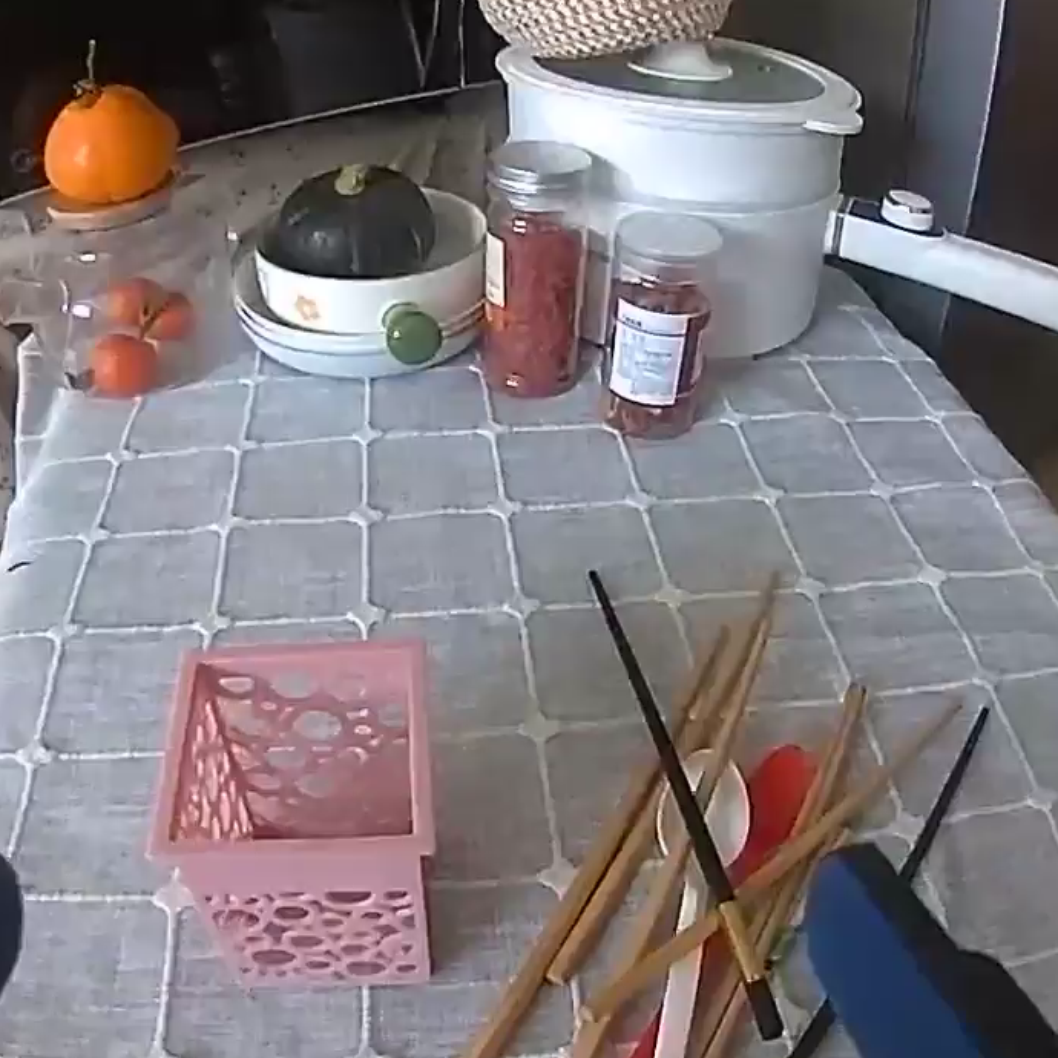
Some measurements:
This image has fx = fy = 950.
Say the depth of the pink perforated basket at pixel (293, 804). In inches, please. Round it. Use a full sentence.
From the viewpoint of this photo, the pink perforated basket at pixel (293, 804) is 13 in away.
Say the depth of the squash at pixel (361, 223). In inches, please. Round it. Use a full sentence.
From the viewpoint of this photo, the squash at pixel (361, 223) is 21 in away.
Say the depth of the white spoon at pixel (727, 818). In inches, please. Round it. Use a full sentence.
From the viewpoint of this photo, the white spoon at pixel (727, 818) is 13 in away.
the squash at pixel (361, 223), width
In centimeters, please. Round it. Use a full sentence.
In reality, the squash at pixel (361, 223) is 10 cm wide.
